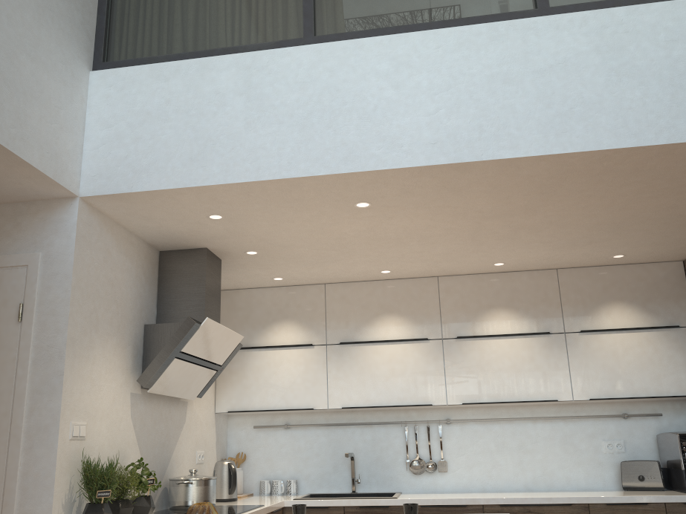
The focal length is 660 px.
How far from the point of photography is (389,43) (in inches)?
125

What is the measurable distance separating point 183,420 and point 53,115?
219cm

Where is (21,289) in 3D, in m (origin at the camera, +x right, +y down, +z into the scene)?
(-1.54, 0.15, 3.12)

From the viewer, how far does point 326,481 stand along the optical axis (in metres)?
4.99

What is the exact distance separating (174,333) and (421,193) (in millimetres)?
1636

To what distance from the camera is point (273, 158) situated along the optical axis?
10.2ft

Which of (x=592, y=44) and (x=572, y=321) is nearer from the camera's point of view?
(x=592, y=44)

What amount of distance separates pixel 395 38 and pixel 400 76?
208 mm

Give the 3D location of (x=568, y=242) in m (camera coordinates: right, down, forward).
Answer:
(1.43, -0.09, 4.22)

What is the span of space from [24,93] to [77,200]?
581mm

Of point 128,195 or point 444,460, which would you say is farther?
point 444,460

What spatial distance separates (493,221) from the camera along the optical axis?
3.78 metres

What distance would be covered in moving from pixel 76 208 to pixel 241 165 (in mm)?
844

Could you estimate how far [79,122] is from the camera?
3.26m

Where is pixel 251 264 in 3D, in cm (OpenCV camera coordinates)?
(-62, 5, 448)

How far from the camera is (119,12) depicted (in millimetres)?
3536

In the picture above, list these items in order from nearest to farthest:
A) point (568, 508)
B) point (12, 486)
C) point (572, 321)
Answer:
point (12, 486) < point (568, 508) < point (572, 321)

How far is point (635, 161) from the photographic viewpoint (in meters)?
3.02

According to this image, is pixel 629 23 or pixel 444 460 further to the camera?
pixel 444 460

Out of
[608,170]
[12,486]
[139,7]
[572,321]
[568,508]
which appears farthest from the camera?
[572,321]

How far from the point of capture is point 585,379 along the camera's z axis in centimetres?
461

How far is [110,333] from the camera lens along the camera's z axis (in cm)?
343

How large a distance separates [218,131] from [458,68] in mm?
1185
